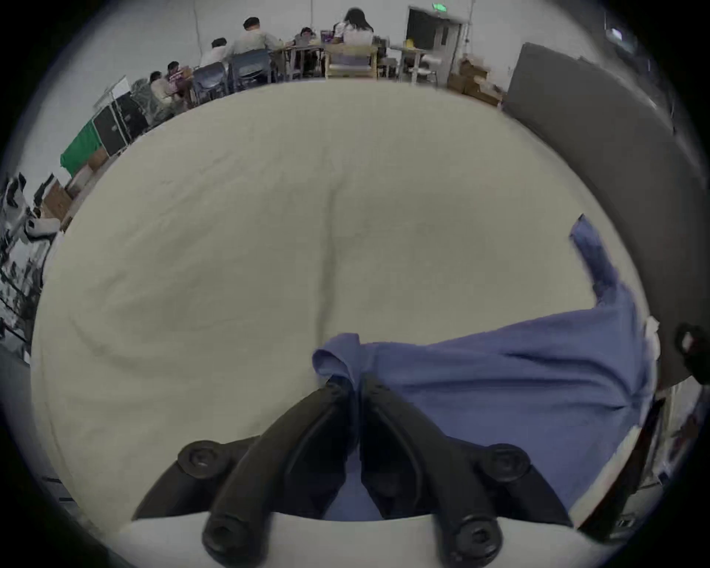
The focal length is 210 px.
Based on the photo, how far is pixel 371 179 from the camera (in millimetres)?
214

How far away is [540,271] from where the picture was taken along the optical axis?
0.561ft

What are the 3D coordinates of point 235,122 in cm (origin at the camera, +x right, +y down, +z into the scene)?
(-26.6, -36.2, 32.5)

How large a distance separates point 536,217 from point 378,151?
0.248 m

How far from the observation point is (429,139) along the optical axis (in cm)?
28.6

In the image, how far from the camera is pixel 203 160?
0.800 ft

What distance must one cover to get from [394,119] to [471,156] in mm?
166

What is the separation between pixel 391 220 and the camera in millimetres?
185

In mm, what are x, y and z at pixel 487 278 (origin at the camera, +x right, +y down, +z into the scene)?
(112, -6, 157)

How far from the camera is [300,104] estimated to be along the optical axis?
0.364 meters

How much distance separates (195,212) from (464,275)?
28.3 centimetres

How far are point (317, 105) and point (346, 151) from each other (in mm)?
271

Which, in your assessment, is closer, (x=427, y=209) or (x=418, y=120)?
(x=427, y=209)

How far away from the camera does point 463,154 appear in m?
0.274

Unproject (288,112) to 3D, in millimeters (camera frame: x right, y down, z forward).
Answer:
(-140, -365, 333)

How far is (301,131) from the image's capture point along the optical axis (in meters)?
0.276

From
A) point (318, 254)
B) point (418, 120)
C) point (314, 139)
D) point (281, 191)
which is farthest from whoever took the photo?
point (418, 120)

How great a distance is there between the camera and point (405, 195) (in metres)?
0.205

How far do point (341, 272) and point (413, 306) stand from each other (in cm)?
5.9

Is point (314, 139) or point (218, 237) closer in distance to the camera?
point (218, 237)

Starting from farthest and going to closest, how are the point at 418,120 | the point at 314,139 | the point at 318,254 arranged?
the point at 418,120, the point at 314,139, the point at 318,254

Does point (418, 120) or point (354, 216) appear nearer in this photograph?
point (354, 216)

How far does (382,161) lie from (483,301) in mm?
203
